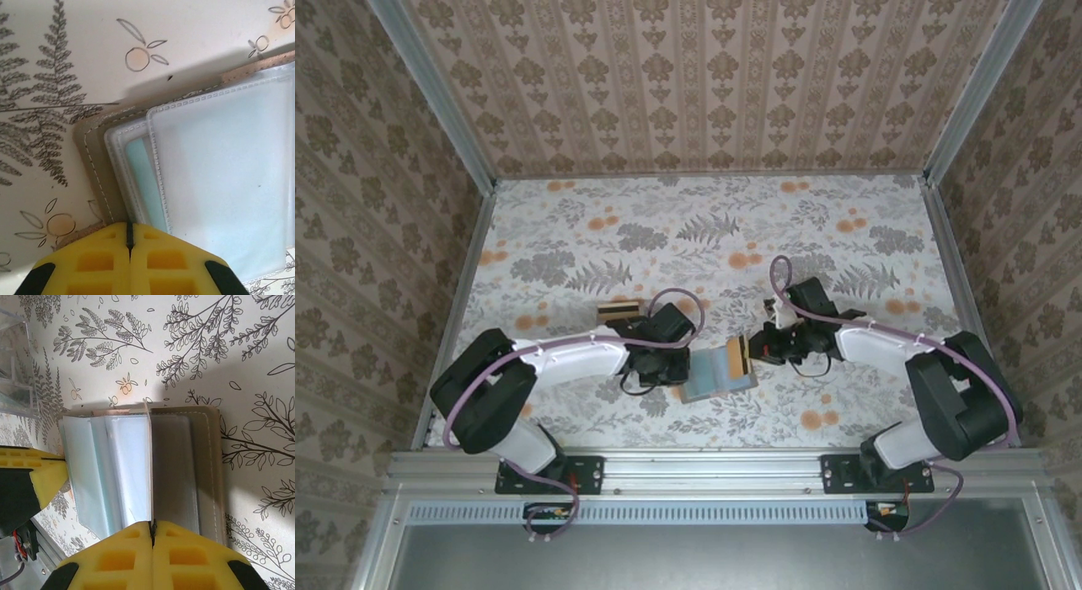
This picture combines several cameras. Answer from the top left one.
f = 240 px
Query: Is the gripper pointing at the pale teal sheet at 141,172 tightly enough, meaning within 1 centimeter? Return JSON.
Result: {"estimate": false}
